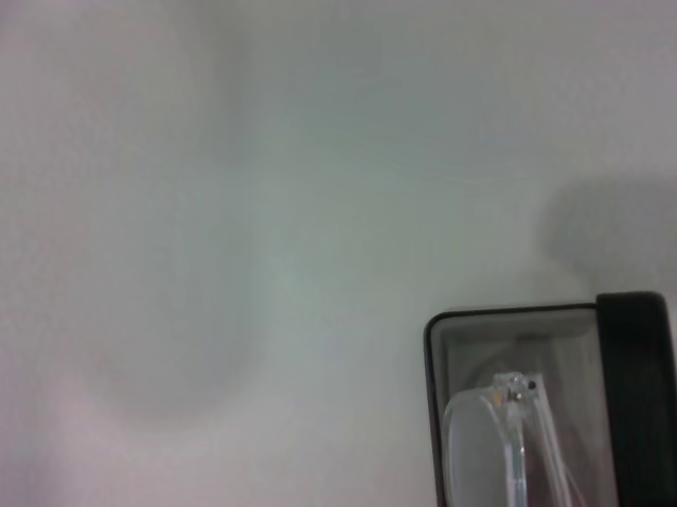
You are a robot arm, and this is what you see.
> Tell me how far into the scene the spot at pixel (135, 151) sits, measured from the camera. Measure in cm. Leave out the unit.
26.4
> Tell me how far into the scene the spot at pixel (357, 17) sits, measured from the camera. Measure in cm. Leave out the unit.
27.0
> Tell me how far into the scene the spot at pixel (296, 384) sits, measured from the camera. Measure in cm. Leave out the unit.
24.7
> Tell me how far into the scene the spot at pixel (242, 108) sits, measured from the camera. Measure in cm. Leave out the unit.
26.5
